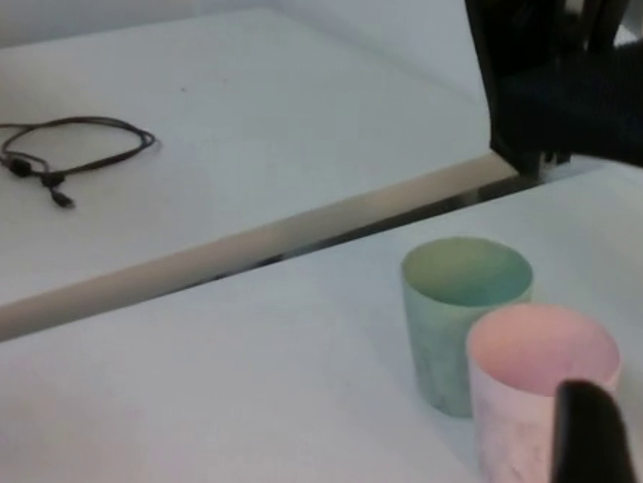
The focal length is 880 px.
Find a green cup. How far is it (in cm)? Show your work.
Pixel: (455, 277)
Edge pixels: (417, 376), (487, 239)
Apparent span = sqrt((487 - 417)^2 + (376 - 239)^2) = 154 px
Physical span ≈ 9.2 cm
Depth = focal length * physical span / apparent span = 880 * 9.2 / 154 = 52.6 cm
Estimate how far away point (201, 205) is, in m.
0.787
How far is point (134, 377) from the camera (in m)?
0.558
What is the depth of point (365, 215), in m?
0.820
